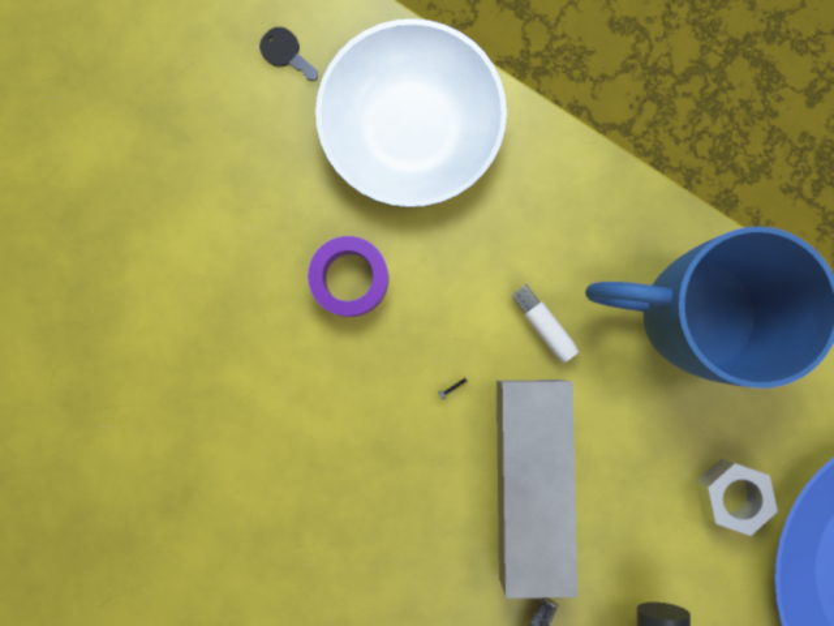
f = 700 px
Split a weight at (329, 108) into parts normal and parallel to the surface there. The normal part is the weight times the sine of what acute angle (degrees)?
38
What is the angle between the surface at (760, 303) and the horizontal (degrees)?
80
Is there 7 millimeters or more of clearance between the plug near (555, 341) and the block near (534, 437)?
Yes
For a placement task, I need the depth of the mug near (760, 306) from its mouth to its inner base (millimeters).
78
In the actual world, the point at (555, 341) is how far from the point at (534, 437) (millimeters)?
64
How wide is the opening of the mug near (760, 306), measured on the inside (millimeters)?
80
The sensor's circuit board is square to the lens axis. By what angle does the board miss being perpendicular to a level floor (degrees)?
87
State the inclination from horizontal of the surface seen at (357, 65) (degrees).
44
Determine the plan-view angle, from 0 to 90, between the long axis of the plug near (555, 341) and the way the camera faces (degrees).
35
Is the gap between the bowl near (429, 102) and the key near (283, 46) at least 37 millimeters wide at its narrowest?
No
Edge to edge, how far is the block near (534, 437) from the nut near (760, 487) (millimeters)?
85
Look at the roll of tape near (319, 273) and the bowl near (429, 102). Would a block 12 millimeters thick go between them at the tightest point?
Yes
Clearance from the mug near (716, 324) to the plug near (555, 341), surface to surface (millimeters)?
27
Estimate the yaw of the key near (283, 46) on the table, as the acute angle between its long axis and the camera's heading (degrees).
47
